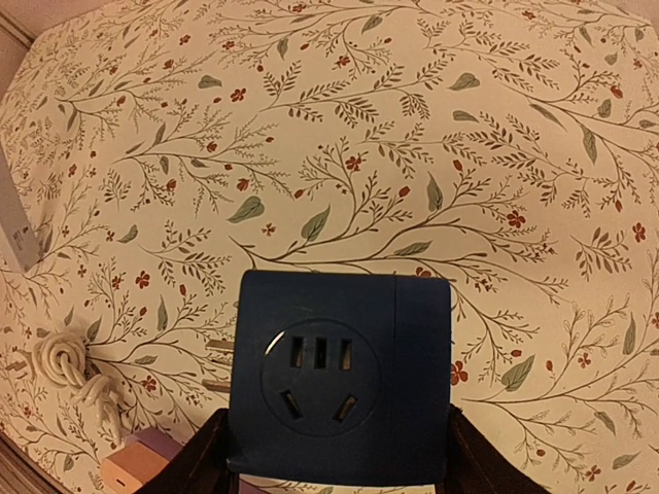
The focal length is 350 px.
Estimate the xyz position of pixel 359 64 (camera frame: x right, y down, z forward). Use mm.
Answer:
(27, -171, 303)

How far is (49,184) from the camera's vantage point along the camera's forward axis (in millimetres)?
352

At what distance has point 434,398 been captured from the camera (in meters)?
0.081

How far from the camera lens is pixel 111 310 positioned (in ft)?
0.963

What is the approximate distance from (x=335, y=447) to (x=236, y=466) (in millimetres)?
27

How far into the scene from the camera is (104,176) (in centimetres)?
33.2

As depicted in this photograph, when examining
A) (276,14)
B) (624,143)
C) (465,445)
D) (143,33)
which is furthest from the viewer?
(143,33)

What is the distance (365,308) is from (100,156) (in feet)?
1.283

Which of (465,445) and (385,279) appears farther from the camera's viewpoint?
(385,279)

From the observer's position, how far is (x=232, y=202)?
11.55 inches

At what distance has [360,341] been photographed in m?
0.087

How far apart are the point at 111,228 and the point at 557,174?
423mm

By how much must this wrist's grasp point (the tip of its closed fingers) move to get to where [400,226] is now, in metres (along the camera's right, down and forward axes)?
(0.051, -0.066, 0.171)

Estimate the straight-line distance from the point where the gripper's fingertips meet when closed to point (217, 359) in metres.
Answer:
0.200

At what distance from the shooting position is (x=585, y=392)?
0.688 ft

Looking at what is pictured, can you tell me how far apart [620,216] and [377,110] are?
0.775 ft

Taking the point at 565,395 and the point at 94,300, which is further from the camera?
the point at 94,300

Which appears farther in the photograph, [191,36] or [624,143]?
[191,36]

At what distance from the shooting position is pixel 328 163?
0.936ft

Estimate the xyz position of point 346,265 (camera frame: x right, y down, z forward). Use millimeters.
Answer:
(12, 15, 265)

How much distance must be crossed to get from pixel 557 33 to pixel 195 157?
0.404 metres

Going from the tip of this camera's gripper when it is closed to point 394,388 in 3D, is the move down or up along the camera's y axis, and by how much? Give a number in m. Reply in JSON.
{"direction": "up", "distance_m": 0.017}

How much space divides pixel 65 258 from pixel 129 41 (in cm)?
31.1

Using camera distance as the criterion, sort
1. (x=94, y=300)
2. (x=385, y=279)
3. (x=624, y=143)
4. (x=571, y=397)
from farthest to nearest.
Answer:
(x=94, y=300) → (x=624, y=143) → (x=571, y=397) → (x=385, y=279)

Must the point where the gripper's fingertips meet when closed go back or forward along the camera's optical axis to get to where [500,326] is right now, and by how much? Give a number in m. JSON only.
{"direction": "forward", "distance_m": 0.142}

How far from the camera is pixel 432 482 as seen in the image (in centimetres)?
7.3

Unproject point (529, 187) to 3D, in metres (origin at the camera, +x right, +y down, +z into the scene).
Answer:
(0.162, -0.046, 0.252)
